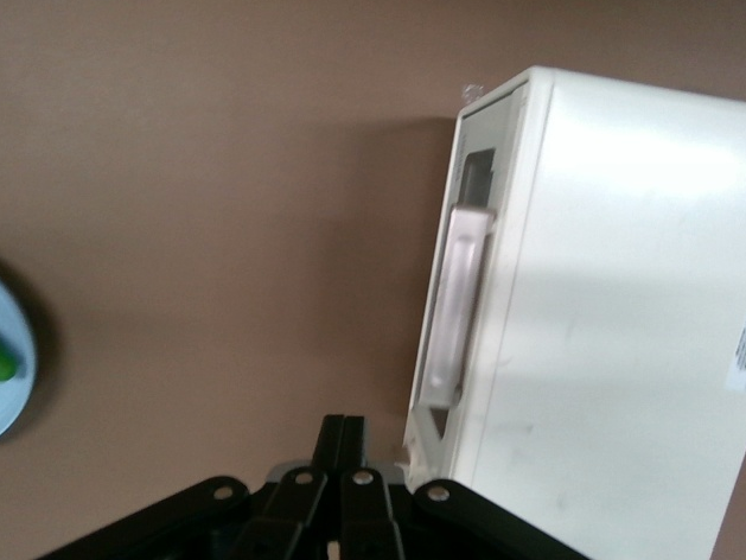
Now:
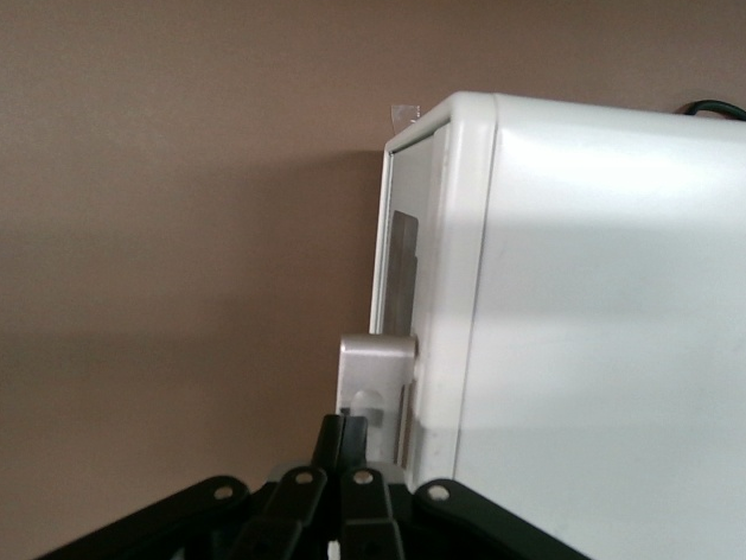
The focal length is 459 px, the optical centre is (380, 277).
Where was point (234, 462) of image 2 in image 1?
[322, 346]
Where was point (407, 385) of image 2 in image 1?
[488, 235]
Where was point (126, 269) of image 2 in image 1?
[261, 193]
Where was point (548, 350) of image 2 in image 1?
[572, 214]
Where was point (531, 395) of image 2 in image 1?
[561, 240]
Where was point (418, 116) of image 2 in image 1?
[481, 94]
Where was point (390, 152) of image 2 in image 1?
[462, 117]
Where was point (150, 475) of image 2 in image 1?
[260, 350]
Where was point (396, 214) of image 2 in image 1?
[470, 156]
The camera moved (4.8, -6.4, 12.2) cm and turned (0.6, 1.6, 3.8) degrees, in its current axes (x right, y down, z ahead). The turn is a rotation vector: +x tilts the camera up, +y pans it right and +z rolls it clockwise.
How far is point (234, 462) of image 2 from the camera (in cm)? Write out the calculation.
Match in image 1: (322, 346)
Lens distortion: small
With the camera's turn undone = (322, 346) rotated by (-0.6, -1.6, -3.8) degrees = (314, 355)
Parallax in y = 355 − 462 = -107 px
Pixels from centre = 355 − 277 = 78 px
Depth = (focal length × move down − pixels from centre × move ahead) / parallax = (459 × (-6.4) − 78 × 12.2) / (-107) = (-2937.6 − 951.6) / (-107) = -3889.2 / (-107) = 36.3 cm
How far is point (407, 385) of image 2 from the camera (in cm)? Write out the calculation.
Match in image 1: (488, 235)
Lens distortion: small
With the camera's turn undone = (488, 235) rotated by (-0.6, -1.6, -3.8) degrees = (472, 233)
Parallax in y = 233 − 385 = -152 px
Pixels from centre = 233 − 277 = -44 px
Depth = (focal length × move down − pixels from centre × move ahead) / parallax = (459 × (-6.4) − (-44) × 12.2) / (-152) = (-2937.6 − (-536.8)) / (-152) = -2400.8 / (-152) = 15.8 cm
